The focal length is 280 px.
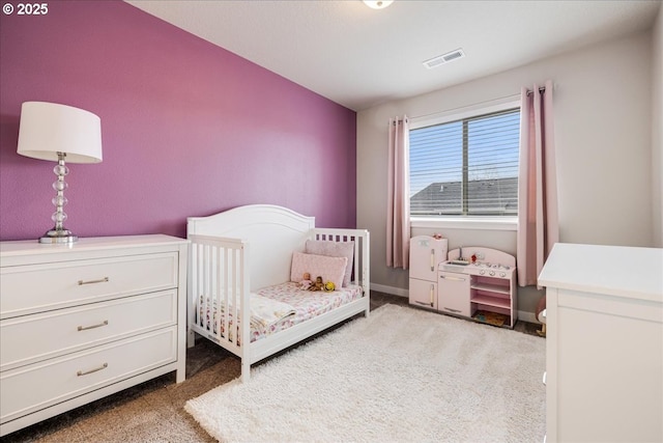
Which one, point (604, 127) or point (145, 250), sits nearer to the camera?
point (145, 250)

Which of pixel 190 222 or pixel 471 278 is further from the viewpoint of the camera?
pixel 471 278

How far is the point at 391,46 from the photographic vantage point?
2400 mm

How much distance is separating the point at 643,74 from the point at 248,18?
3.06m

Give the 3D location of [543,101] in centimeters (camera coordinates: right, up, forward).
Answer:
(191, 108, 256)

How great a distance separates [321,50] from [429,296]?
8.49ft

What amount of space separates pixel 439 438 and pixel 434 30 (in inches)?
103

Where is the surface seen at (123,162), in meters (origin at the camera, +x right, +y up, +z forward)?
(-1.41, 0.40, 1.93)

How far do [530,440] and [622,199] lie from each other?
2122 millimetres

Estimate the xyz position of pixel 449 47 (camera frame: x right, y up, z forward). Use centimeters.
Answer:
(99, 147, 240)

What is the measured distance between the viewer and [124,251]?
1.47 m

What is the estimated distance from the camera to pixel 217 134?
245cm

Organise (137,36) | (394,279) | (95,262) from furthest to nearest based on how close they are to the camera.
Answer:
(394,279)
(137,36)
(95,262)

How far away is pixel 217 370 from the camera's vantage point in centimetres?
185

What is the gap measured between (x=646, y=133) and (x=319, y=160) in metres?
2.89

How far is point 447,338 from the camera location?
7.59 feet

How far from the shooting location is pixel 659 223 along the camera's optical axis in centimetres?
200

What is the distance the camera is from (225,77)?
2.49 m

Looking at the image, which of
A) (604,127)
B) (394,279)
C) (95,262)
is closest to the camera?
(95,262)

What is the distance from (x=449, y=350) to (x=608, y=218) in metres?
1.73

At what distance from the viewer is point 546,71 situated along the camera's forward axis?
259 centimetres

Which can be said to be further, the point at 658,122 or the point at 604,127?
the point at 604,127

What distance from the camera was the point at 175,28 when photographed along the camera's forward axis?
7.13 ft
